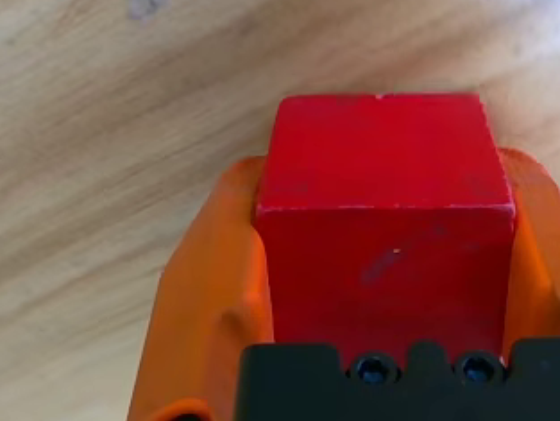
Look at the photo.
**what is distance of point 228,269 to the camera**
~4.1 inches.

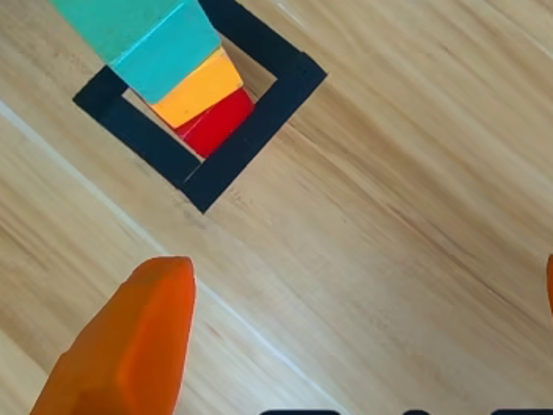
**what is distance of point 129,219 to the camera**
~13.6 inches.

